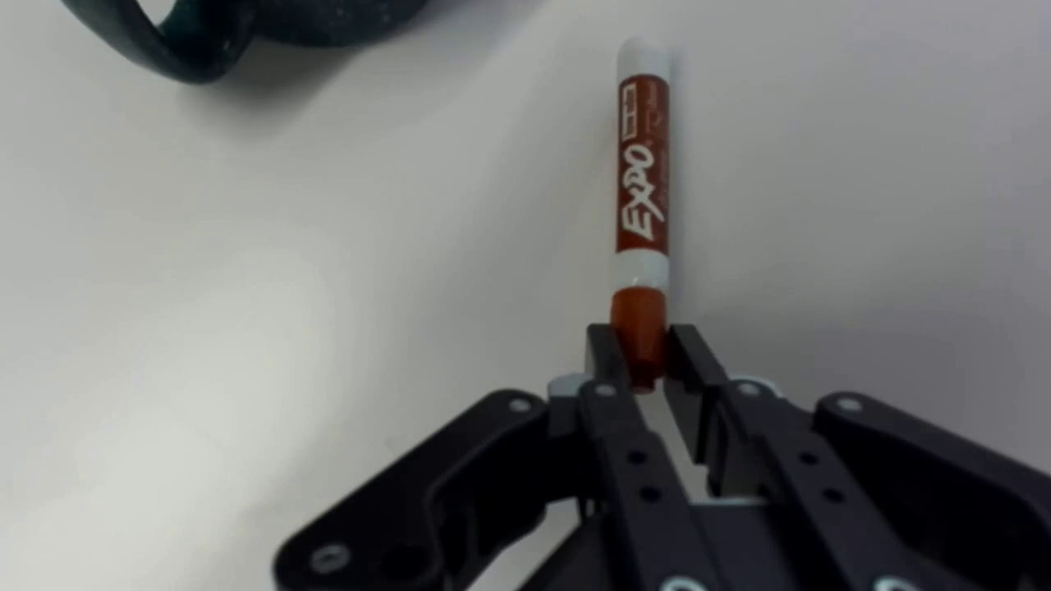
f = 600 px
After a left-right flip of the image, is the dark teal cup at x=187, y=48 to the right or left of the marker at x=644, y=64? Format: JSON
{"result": "right"}
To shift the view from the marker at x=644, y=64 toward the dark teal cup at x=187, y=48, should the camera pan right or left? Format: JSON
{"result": "left"}
